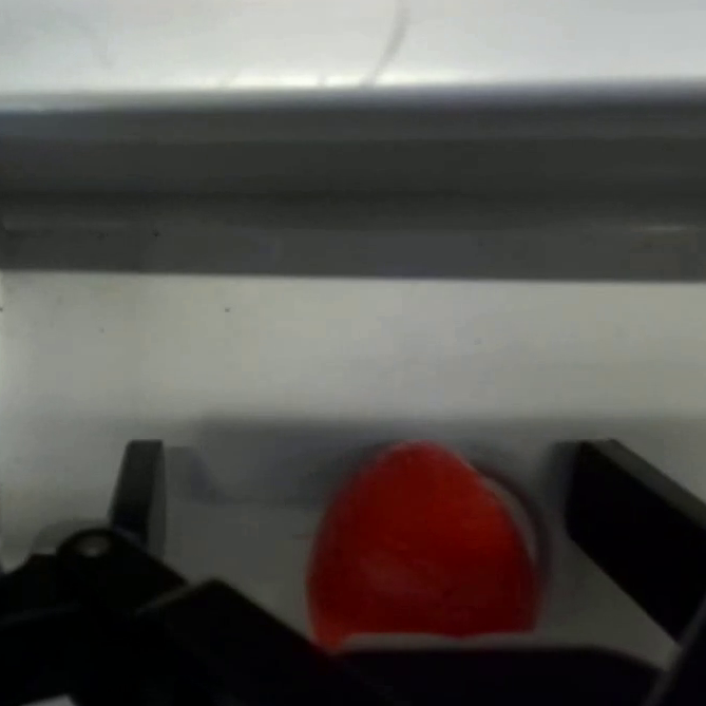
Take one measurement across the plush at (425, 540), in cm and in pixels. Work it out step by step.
Real size ~ 4.0 cm
Edges: (311, 551), (526, 532)
Size in the image = sqrt((526 - 311)**2 + (551 - 532)**2) = 216 px
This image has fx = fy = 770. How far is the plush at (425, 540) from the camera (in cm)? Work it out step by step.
Depth = focal length * real size / size in the image = 770 * 4.0 / 216 = 14.3 cm
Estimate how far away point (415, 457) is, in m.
0.148
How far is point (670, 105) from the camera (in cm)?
9.5
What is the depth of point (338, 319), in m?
0.163
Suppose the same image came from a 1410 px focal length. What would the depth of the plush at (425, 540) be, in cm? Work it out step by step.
Depth = focal length * real size / size in the image = 1410 * 4.0 / 216 = 26.1 cm
